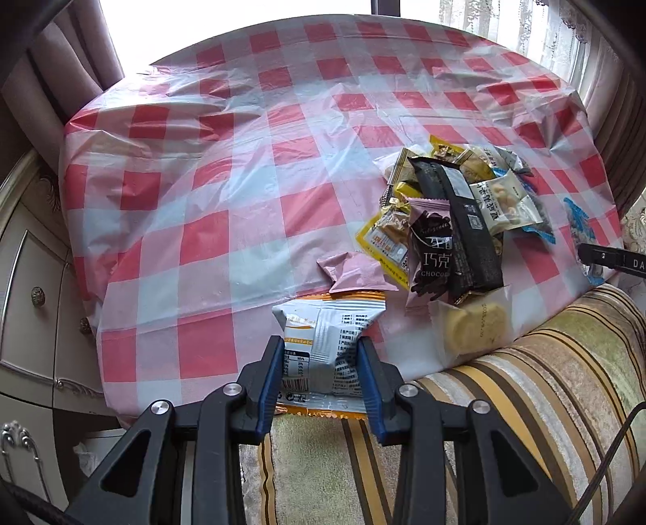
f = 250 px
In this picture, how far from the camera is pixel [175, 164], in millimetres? 284 mm.
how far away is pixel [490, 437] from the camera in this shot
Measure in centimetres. 4.7 cm.
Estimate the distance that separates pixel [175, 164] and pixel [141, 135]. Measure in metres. 0.074 m.
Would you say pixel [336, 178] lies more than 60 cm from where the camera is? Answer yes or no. No.
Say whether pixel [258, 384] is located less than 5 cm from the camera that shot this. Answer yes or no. No.
